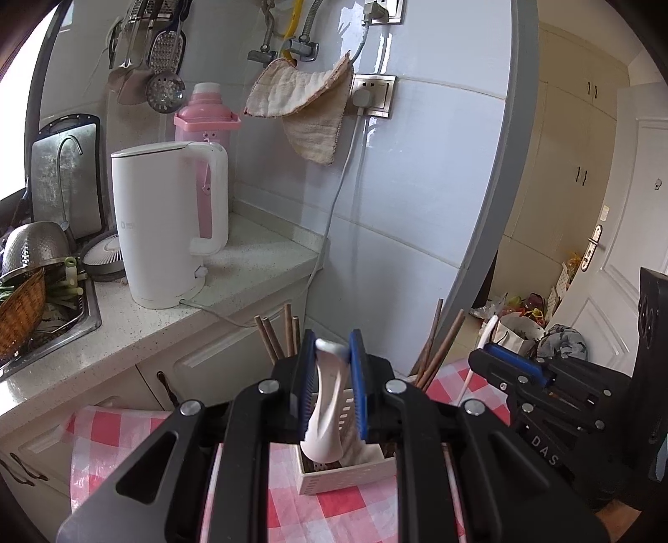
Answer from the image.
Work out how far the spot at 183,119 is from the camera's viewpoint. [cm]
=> It's about 37.1 cm away.
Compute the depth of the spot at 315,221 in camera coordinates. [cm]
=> Roughly 57.6 cm.
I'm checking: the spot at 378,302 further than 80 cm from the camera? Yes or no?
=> No
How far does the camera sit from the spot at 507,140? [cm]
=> Depth: 41.1 cm.
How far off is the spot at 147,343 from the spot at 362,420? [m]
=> The distance is about 0.369 m.
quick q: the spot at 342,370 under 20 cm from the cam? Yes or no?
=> Yes
